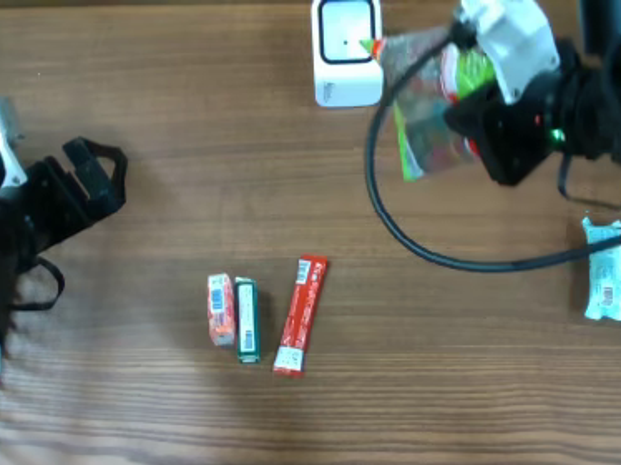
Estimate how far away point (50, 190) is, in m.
0.631
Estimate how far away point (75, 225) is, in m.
0.641
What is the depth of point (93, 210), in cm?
64.9
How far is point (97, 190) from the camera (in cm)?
64.5
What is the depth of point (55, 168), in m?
0.622
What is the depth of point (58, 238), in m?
0.651
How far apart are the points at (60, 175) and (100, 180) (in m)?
0.032
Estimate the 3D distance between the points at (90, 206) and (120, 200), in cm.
2.5
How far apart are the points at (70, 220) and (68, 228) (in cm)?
0.8
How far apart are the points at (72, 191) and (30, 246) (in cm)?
5.8
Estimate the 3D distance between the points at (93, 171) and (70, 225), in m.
0.049
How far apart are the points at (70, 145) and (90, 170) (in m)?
0.027
